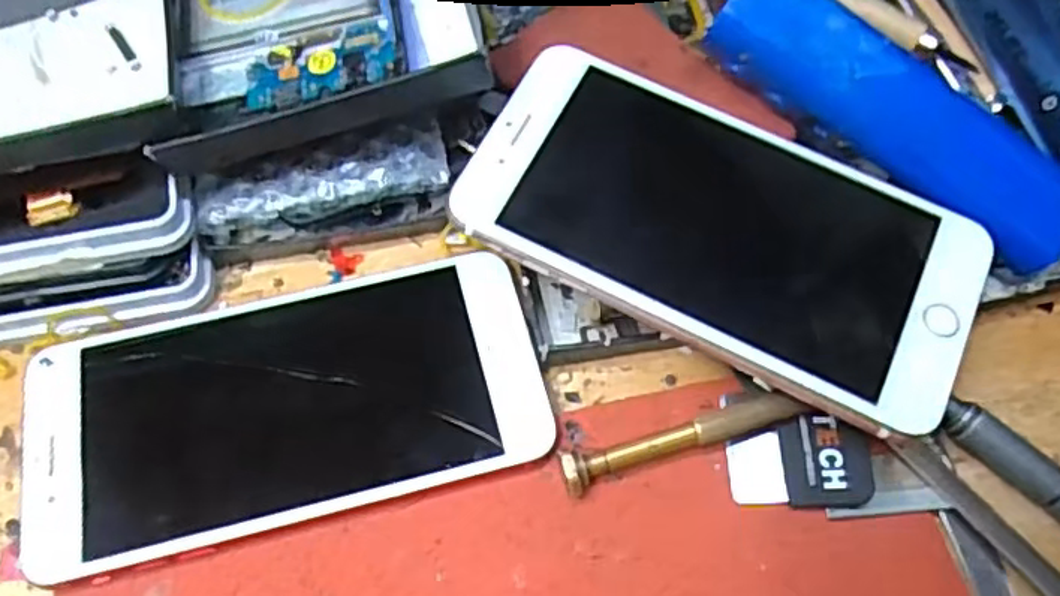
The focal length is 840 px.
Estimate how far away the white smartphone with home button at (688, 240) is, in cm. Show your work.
Opposite edges: (484, 137), (965, 350)
Actual size ≈ 16.1 cm
Size in the image = sqrt((965 - 484)^2 + (350 - 137)^2) = 526 px
Distance = focal length * actual size / size in the image = 840 * 16.1 / 526 = 25.7 cm
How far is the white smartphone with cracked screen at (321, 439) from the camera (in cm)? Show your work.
Opposite edges: (20, 476), (531, 344)
Actual size ≈ 16.5 cm
Size in the image = sqrt((531 - 20)^2 + (476 - 344)^2) = 528 px
Distance = focal length * actual size / size in the image = 840 * 16.5 / 528 = 26.2 cm
